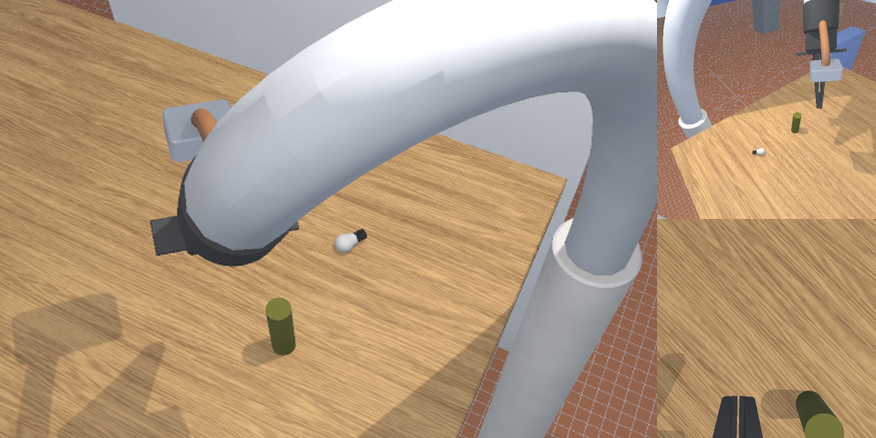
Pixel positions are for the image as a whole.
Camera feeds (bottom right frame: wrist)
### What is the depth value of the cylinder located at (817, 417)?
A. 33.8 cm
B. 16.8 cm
B

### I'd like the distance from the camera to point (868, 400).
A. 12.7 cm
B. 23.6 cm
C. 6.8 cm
B

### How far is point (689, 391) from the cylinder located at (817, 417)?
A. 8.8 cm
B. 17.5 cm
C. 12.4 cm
C

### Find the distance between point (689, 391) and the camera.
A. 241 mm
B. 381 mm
A

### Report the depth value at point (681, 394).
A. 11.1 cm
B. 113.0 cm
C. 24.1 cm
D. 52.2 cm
C

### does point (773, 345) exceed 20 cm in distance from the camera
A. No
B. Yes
B

